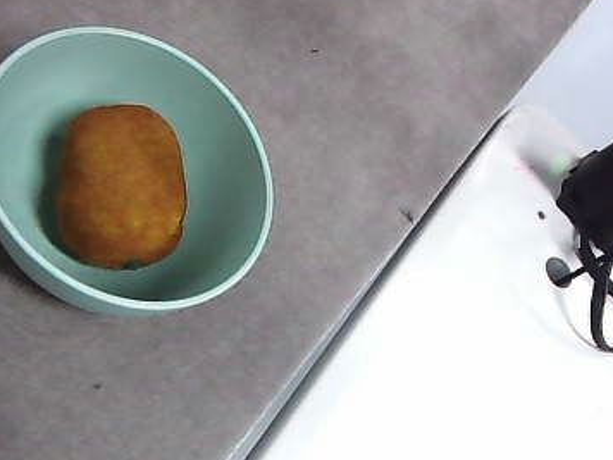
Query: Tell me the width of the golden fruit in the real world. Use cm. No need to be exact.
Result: 5
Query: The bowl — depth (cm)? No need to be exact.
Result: 33
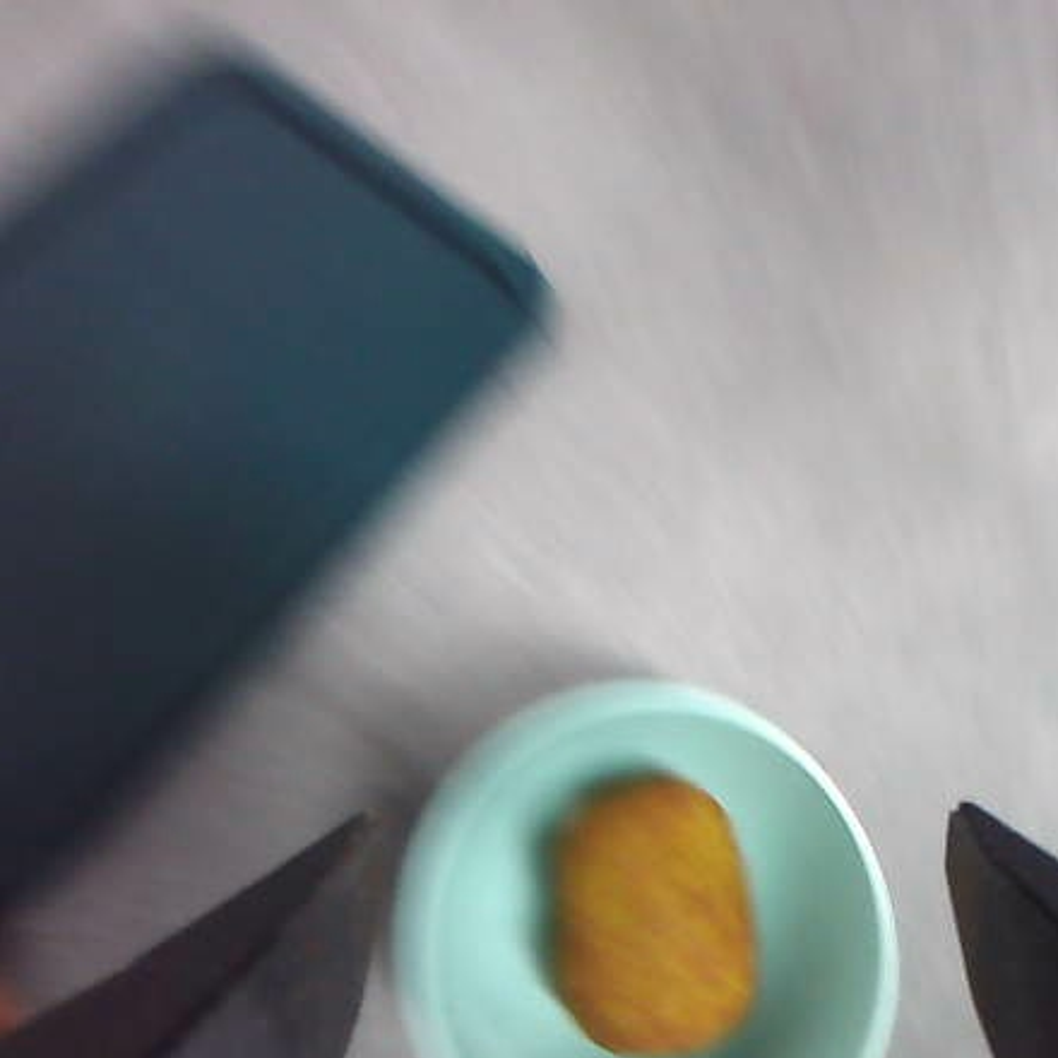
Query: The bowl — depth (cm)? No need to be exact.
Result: 30
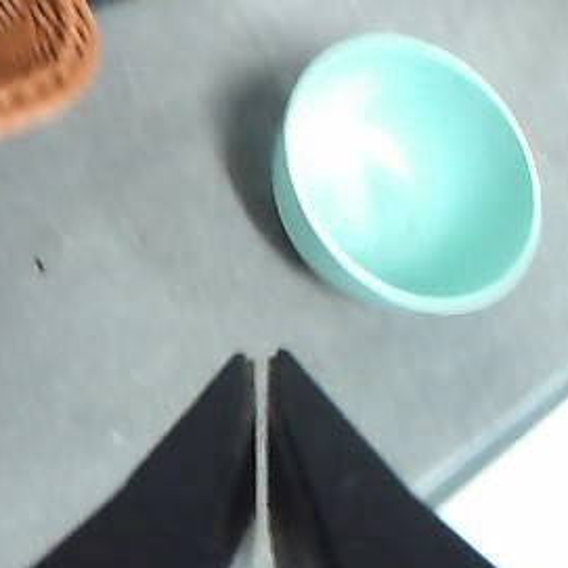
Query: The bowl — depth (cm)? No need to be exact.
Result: 46
